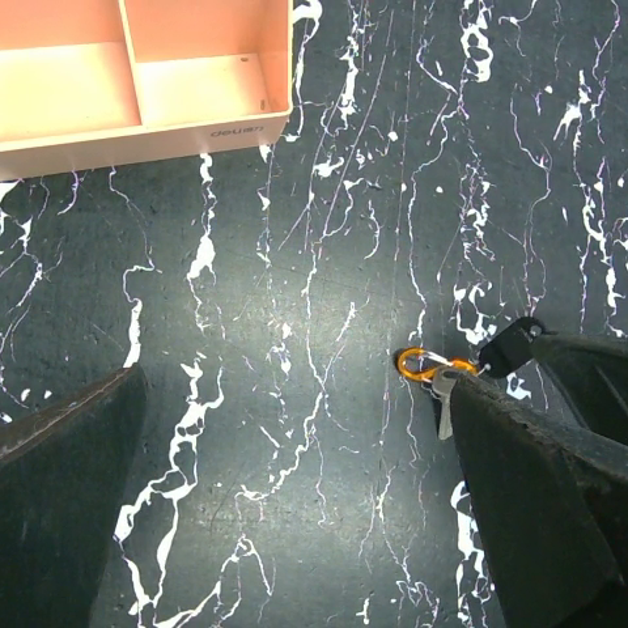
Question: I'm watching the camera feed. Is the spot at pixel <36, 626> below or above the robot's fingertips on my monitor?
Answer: below

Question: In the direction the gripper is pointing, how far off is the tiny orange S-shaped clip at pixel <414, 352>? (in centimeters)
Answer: 12.1

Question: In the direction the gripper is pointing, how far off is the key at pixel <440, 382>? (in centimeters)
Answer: 10.0

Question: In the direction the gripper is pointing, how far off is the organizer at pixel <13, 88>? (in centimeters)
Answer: 18.9

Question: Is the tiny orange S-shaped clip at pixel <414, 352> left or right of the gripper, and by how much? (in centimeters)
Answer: 7.5 to the right

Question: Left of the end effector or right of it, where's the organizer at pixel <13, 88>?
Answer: left

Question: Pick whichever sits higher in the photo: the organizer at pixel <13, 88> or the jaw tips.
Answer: the organizer at pixel <13, 88>

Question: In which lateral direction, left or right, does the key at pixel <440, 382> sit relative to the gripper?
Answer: right

